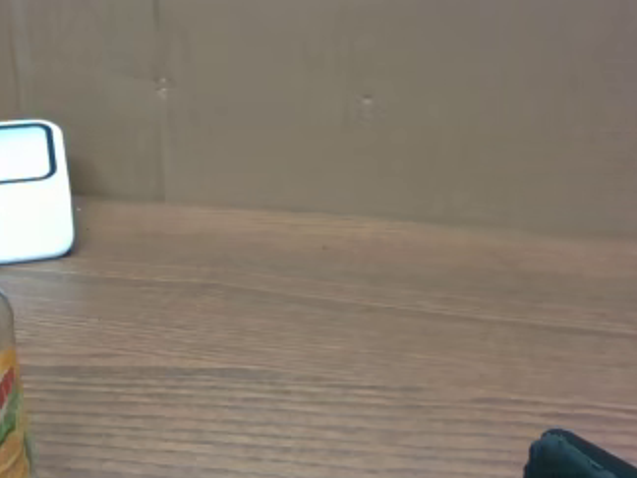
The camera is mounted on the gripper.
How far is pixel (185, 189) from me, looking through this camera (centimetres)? I'd say 63.8 centimetres.
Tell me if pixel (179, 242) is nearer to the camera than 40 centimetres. no
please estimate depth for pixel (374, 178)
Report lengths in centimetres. Close to 62.4 centimetres.
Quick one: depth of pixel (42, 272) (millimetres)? Somewhere near 495 millimetres.
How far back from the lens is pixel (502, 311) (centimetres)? 50.3 centimetres, roughly.
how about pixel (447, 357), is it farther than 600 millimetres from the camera no
